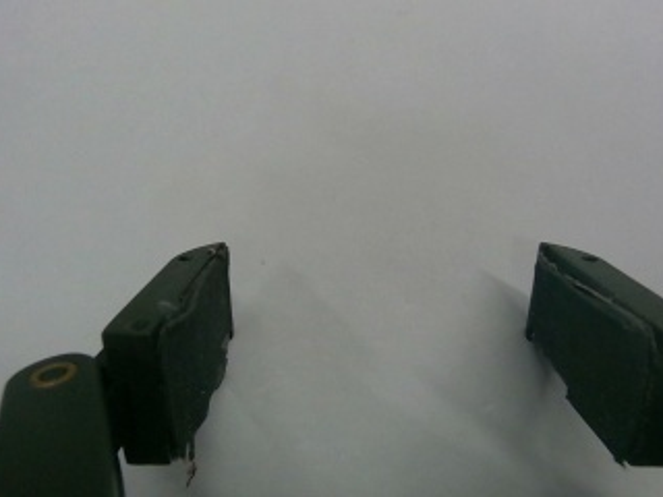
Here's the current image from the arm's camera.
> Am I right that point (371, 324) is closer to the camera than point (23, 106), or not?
Yes
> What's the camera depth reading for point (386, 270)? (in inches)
Roughly 5.5 inches
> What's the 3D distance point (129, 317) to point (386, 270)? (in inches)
Roughly 3.3 inches
